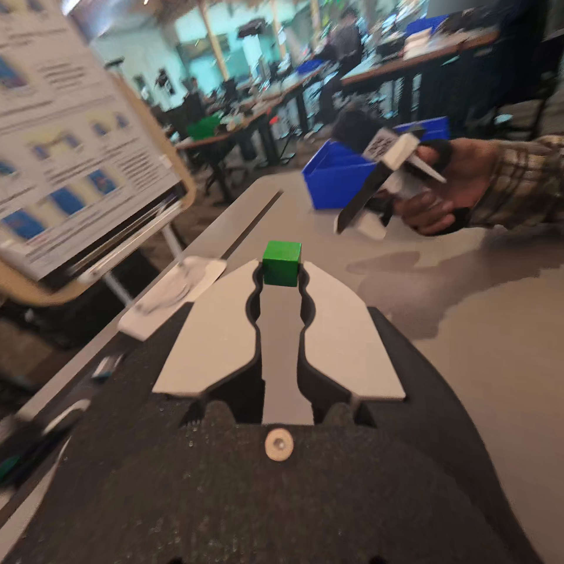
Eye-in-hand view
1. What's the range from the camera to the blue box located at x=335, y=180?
526 millimetres.
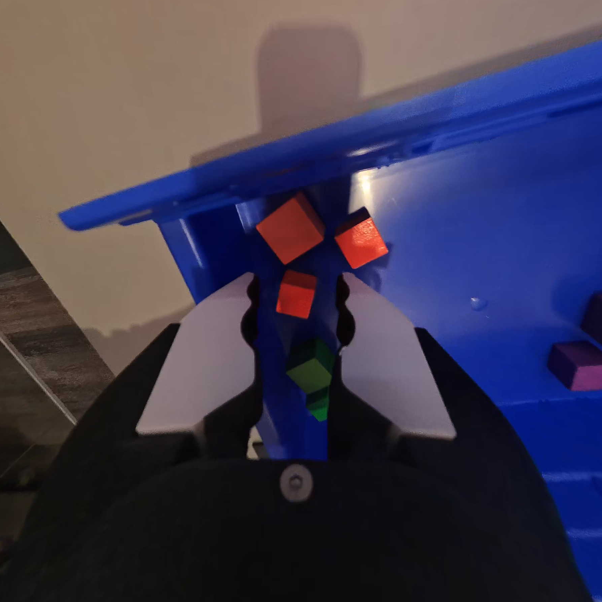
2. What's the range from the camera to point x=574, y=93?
49 millimetres.
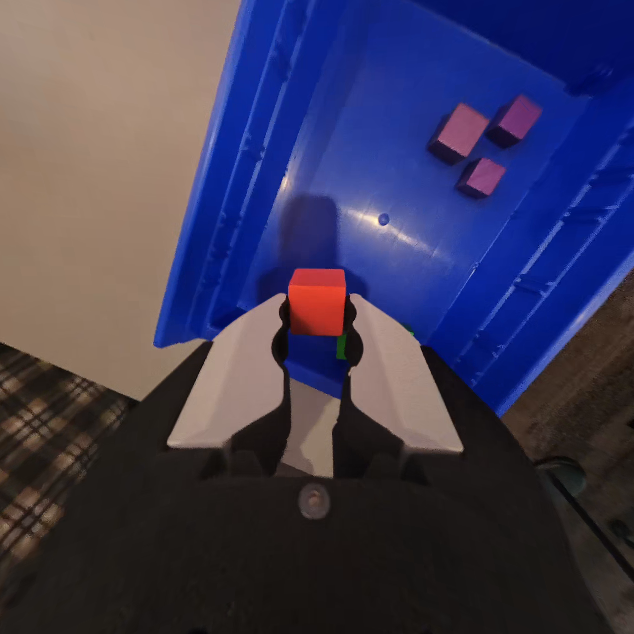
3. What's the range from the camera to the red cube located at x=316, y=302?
119 millimetres.
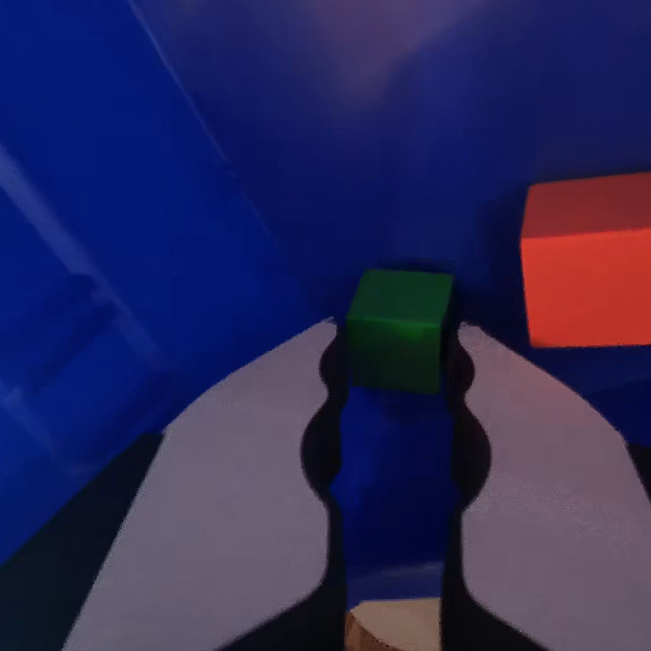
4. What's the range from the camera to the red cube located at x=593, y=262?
112 millimetres.
